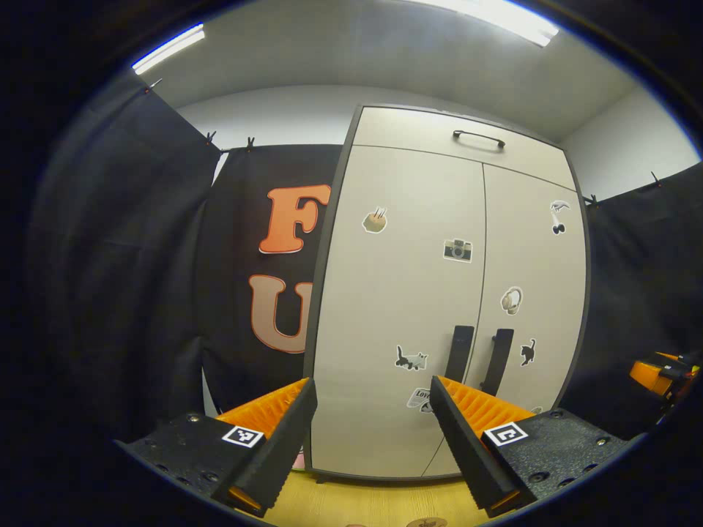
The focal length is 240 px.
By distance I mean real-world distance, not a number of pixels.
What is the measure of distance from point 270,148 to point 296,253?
670mm

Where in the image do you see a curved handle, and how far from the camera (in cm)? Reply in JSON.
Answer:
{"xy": [477, 137], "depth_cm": 42.4}

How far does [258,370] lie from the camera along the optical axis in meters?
0.837

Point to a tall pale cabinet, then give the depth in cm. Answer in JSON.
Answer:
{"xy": [411, 292], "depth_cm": 38.1}

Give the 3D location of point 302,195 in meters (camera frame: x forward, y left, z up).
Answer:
(0.937, 0.209, 0.323)

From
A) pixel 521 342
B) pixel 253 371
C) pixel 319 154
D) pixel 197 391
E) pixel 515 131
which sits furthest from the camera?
pixel 319 154

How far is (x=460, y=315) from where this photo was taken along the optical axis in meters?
0.363

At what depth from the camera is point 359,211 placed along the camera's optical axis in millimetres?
417

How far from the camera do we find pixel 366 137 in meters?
0.451

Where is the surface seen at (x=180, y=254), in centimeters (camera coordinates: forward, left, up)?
(72.3, 65.9, 4.3)

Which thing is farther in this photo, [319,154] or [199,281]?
[319,154]

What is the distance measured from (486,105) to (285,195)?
152.1cm

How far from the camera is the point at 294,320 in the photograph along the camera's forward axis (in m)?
0.854

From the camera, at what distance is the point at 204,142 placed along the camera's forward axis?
2.548ft

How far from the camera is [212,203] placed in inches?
34.99

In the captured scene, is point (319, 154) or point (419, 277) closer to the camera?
point (419, 277)

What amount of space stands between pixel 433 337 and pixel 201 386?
921 mm

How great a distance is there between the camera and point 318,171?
97.3 centimetres

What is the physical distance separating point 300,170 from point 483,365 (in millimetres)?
1062
